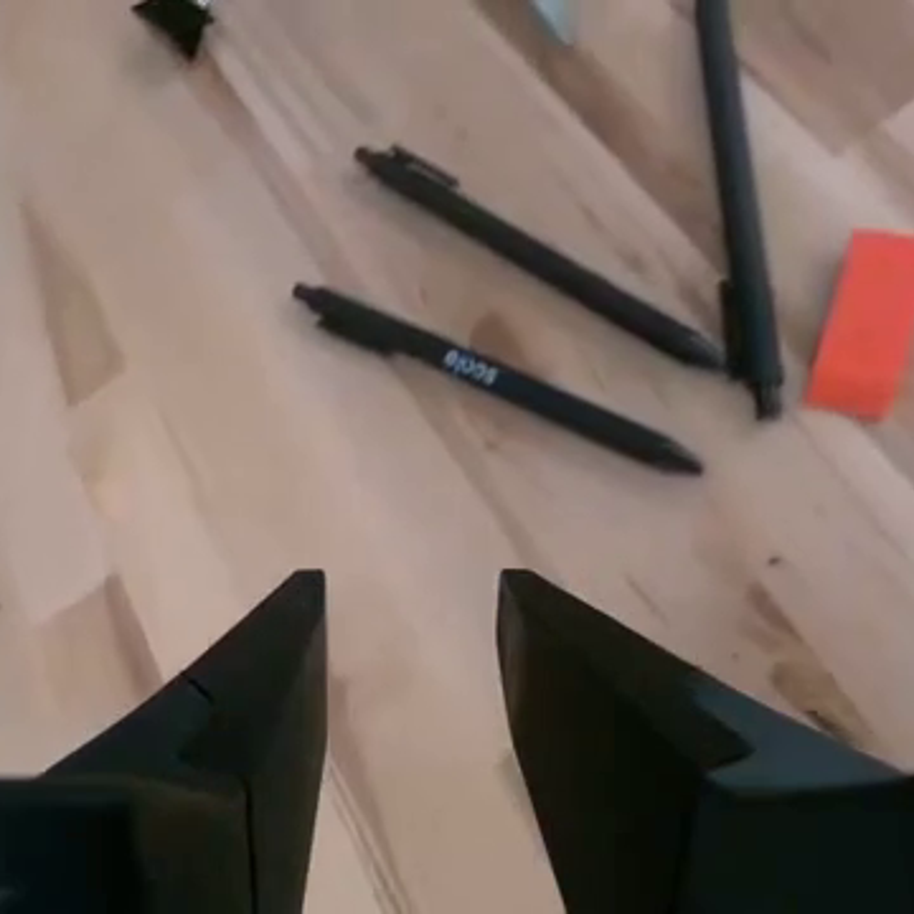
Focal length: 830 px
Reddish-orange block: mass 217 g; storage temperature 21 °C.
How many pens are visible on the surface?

Three pens

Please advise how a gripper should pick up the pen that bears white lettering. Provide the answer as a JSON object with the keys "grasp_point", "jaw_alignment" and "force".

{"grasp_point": "middle of the barrel", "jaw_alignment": "closing across the barrel, perpendicular to its length", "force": "light to moderate"}

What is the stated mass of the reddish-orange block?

217 g

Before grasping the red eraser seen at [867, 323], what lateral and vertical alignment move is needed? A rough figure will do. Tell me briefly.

About 0.12 metres to the right and 0.01 metres up.

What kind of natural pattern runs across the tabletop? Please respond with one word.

Grain

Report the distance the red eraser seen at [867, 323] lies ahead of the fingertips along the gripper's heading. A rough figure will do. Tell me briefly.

Around 0.11 metres forward.

